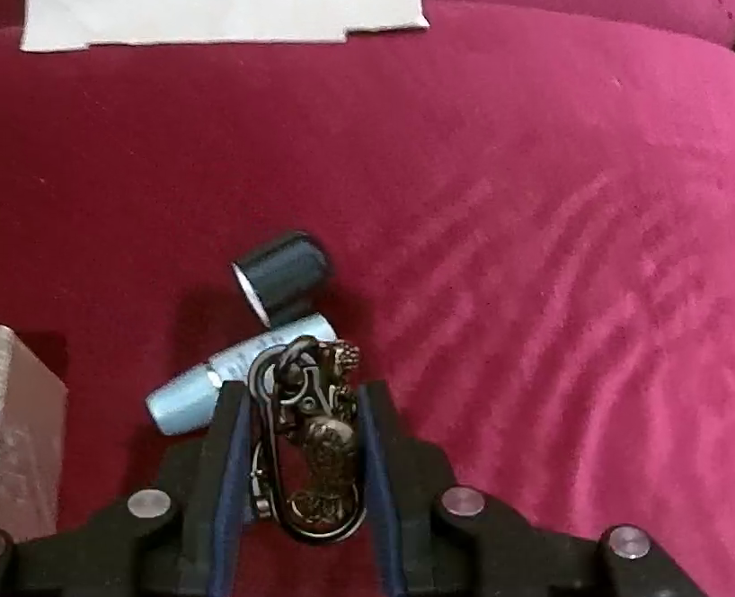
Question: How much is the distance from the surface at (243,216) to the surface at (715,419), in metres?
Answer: 0.295 metres

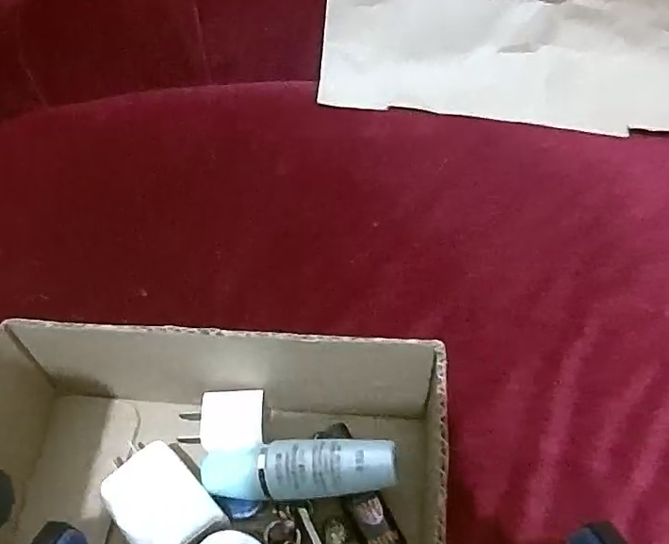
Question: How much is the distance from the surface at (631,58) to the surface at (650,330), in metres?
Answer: 0.256 metres

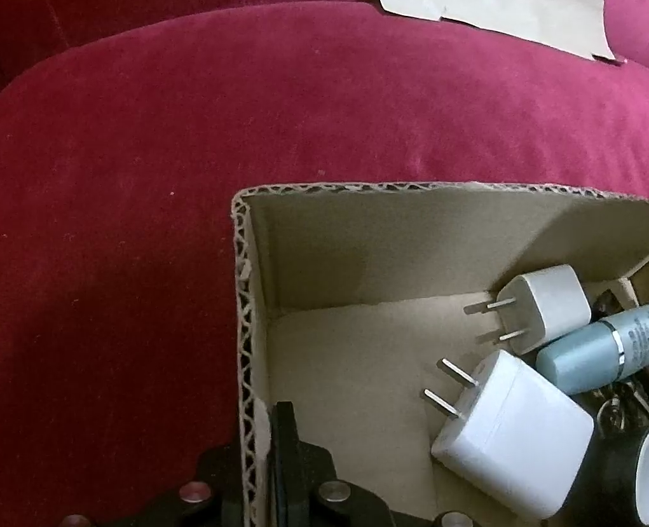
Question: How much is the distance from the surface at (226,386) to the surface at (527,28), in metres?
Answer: 0.409 metres

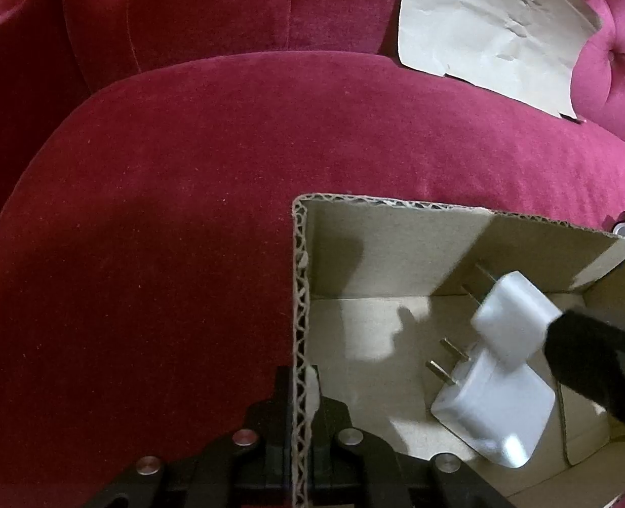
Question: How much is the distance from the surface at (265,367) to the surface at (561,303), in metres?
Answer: 0.185 metres

